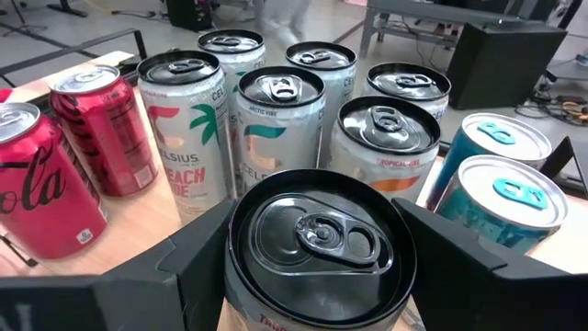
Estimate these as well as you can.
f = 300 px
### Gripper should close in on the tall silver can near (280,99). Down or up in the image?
up

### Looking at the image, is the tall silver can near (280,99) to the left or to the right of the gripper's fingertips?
left

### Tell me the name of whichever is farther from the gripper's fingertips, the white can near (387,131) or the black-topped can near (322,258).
white can

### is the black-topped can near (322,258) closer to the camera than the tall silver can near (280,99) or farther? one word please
closer

